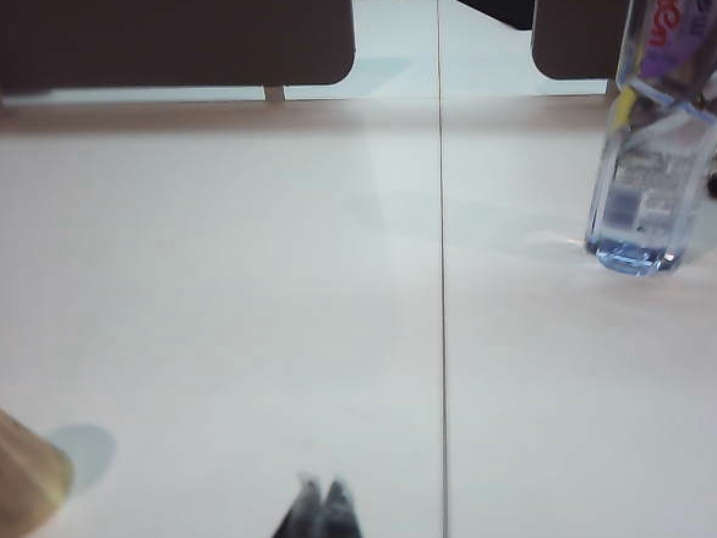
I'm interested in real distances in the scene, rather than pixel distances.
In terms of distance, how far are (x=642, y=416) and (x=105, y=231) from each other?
0.387 m

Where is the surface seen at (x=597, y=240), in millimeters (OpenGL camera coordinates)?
(160, 19, -367)

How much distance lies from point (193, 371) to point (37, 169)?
0.360m

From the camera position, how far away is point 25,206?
0.483 meters

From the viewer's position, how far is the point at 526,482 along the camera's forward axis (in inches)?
9.26

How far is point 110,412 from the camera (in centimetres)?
28.1

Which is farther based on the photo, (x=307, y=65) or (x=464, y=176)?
(x=307, y=65)

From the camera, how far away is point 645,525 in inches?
8.53

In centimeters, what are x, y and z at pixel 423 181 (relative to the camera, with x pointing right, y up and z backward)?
(5.7, 7.6, -48.3)

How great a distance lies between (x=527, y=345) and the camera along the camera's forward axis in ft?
1.001

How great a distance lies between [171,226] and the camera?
1.438 feet

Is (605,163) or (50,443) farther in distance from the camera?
(605,163)

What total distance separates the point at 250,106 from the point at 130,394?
0.460 meters

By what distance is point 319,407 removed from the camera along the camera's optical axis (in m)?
0.276

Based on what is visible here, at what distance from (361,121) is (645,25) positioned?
14.08 inches

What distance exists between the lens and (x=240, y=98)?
69.9cm

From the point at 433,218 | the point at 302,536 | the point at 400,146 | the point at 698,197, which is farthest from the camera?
the point at 400,146

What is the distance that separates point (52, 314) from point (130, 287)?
4.7cm

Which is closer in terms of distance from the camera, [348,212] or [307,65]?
[348,212]

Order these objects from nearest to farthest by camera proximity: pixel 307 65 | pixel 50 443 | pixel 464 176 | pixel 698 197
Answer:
pixel 50 443, pixel 698 197, pixel 464 176, pixel 307 65

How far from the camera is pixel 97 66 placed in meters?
0.674

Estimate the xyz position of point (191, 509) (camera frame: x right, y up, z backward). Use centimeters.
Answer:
(-6.9, -10.0, -23.4)

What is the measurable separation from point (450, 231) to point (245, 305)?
16.0cm
